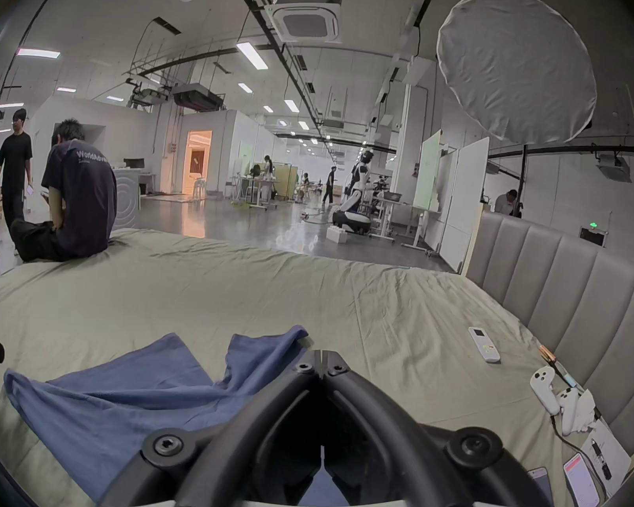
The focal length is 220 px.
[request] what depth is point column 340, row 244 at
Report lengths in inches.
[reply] About 125.7 in.
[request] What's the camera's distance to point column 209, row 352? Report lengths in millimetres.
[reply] About 358 mm.
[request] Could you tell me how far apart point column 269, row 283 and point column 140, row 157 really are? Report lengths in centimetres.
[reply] About 816.3 cm.
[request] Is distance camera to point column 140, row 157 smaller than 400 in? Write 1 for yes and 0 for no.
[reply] 1
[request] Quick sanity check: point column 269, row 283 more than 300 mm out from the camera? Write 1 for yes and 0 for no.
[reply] 1
